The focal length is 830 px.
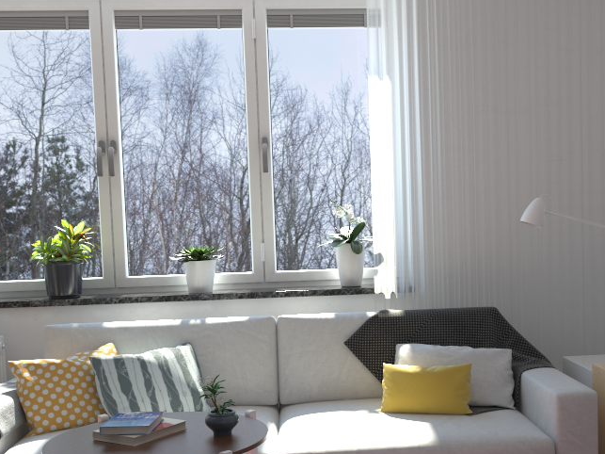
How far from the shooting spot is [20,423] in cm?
338

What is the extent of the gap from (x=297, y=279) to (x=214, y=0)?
4.84 ft

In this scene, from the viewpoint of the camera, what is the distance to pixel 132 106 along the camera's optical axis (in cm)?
440

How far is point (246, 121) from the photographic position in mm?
4403

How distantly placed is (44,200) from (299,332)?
1546 mm

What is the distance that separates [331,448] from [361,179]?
1.75 metres

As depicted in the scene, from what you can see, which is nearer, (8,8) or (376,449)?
(376,449)

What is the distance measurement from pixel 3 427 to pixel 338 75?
7.74 feet

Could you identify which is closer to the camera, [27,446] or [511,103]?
[27,446]

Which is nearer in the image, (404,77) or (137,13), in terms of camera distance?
(404,77)

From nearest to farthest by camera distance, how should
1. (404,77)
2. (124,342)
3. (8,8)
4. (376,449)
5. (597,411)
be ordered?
(376,449), (597,411), (124,342), (404,77), (8,8)

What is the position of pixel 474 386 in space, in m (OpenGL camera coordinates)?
(0.73, -0.68, -3.46)

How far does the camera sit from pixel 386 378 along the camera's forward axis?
11.4 feet

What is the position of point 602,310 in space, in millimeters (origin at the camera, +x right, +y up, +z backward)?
(1513, -417, -4088)

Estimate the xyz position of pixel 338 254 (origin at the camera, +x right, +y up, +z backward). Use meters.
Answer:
(0.18, -0.14, -4.23)

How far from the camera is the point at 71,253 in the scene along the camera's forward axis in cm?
414

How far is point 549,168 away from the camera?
408cm

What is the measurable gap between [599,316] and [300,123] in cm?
183

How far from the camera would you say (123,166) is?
4.40m

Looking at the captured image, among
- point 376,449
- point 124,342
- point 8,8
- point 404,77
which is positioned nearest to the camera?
point 376,449

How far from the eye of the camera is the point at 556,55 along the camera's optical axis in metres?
4.07

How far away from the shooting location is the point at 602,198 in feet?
13.4

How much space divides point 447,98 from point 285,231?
108cm
